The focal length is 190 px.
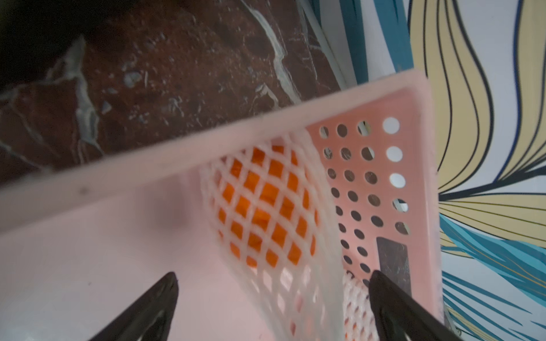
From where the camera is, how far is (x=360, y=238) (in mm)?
147

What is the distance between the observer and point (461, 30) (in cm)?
12.5

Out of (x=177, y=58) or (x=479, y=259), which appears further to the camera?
(x=479, y=259)

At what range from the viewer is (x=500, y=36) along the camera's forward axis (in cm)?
11.6

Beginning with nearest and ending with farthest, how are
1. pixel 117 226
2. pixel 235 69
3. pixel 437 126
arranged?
pixel 117 226 → pixel 235 69 → pixel 437 126

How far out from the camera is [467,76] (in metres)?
0.14

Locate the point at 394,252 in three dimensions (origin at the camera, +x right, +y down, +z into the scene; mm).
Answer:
(81, 51, 130)

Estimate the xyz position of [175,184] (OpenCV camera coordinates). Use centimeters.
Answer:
(-5.6, 0.8, 11.1)

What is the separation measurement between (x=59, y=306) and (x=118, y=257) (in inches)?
1.15

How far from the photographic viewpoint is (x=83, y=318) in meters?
0.10

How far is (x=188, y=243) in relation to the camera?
0.12 meters

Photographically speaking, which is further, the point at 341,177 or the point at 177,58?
the point at 341,177

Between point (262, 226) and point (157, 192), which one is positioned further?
point (157, 192)

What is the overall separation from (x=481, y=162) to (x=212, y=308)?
249 millimetres

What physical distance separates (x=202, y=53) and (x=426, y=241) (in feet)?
0.55

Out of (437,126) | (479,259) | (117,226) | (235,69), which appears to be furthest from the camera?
(479,259)

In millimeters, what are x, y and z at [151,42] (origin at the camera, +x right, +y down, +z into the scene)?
(-65, -64, 103)

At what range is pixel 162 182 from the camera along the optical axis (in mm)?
107

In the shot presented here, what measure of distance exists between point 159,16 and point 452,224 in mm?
351

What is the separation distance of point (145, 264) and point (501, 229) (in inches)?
12.88

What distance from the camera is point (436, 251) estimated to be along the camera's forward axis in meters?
0.11

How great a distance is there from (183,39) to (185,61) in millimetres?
11

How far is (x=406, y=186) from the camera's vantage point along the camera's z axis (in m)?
0.11
